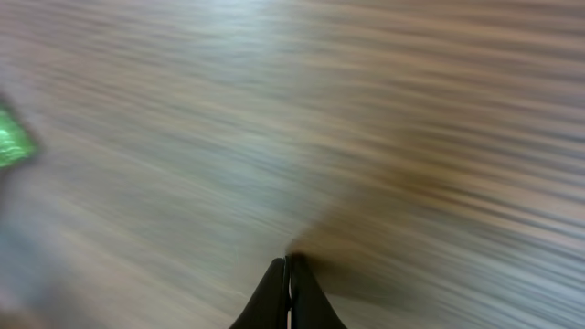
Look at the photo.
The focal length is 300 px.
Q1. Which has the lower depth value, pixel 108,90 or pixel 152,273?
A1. pixel 108,90

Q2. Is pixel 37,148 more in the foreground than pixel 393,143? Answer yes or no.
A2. no

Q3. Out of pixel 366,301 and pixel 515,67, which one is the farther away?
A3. pixel 366,301

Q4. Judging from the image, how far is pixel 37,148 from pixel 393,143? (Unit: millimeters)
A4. 153

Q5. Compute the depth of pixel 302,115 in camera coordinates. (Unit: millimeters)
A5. 74

